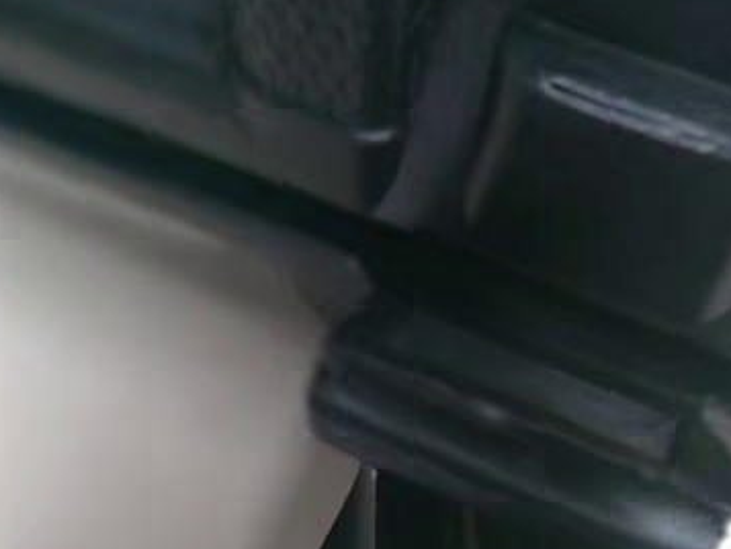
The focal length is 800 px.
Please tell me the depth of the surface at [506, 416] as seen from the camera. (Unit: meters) 0.06 m.
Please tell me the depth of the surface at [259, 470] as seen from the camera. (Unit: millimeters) 86 mm.
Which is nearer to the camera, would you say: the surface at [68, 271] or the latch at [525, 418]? The latch at [525, 418].
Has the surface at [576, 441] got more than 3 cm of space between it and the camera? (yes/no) Yes.
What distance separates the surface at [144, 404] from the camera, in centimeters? 9 cm.
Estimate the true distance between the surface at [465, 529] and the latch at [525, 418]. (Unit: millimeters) 13 mm.
